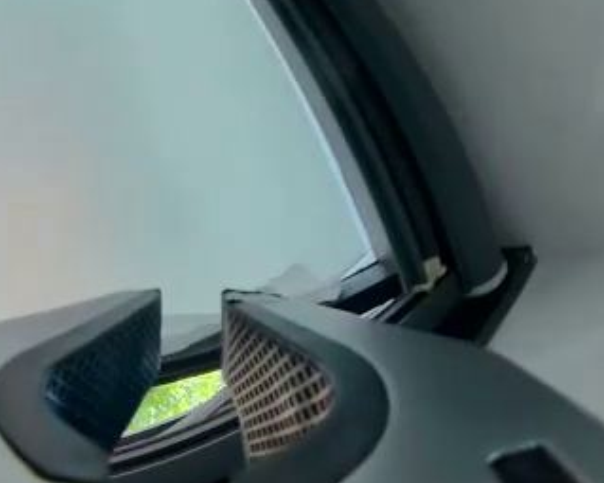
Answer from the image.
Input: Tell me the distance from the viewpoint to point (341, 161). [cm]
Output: 33.4 cm
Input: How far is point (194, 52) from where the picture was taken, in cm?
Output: 29.9 cm
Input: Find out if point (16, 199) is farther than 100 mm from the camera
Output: Yes
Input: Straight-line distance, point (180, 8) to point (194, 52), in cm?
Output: 8.2 cm
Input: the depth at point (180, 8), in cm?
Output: 28.7 cm
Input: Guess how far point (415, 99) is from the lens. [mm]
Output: 256 mm
